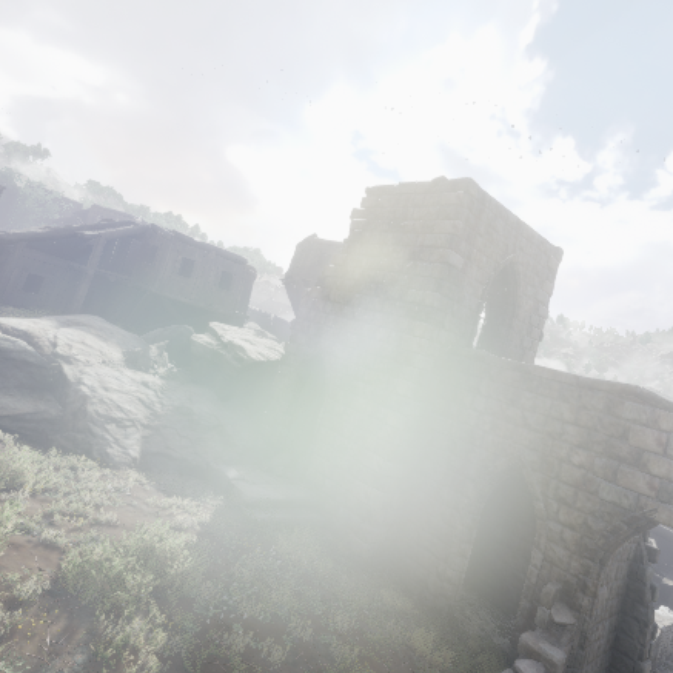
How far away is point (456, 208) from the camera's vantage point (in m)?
13.2

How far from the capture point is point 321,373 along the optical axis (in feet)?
55.9

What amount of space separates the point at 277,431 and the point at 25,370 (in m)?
7.41

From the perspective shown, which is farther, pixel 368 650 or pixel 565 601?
pixel 565 601

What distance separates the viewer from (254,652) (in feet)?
27.5

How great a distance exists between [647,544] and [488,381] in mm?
5533

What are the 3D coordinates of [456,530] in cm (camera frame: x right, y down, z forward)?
(297, 468, 1233)

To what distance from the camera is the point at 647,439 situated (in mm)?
9670

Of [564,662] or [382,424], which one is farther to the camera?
[382,424]

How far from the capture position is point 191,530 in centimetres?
1099

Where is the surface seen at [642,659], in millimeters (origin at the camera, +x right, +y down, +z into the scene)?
(7135, 7441, 11759)

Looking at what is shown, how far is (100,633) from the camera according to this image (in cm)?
736

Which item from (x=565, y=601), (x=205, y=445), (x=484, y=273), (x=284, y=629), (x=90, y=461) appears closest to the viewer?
(x=284, y=629)

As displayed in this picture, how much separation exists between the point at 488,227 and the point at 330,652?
10.9 meters

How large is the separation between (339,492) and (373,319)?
4929 millimetres

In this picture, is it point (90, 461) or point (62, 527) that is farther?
point (90, 461)

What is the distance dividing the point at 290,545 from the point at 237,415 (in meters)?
6.17

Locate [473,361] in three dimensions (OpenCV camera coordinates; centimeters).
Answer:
(369, 63, 1308)

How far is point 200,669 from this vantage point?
776cm

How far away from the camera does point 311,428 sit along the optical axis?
17167mm

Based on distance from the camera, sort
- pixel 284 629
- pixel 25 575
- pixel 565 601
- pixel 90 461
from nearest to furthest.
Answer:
pixel 25 575 < pixel 284 629 < pixel 565 601 < pixel 90 461

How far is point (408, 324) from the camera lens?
1356cm

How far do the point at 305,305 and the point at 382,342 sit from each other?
13.7ft
